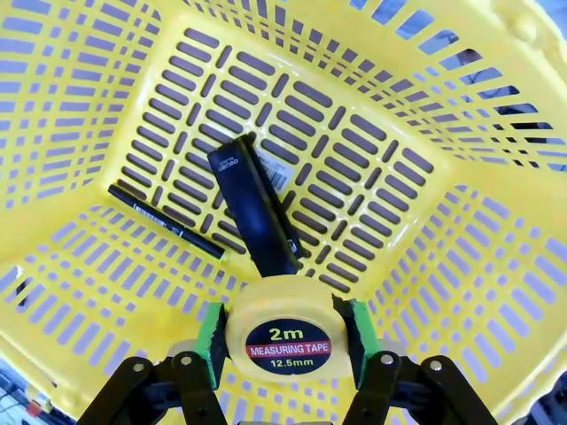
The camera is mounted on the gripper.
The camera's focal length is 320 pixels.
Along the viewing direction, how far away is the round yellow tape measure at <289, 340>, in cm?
12.4 cm

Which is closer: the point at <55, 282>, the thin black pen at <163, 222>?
the point at <55, 282>

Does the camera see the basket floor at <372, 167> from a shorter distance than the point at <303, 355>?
no

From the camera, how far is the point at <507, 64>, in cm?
8.6 cm

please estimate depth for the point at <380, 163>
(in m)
0.263 m

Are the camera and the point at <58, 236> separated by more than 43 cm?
no

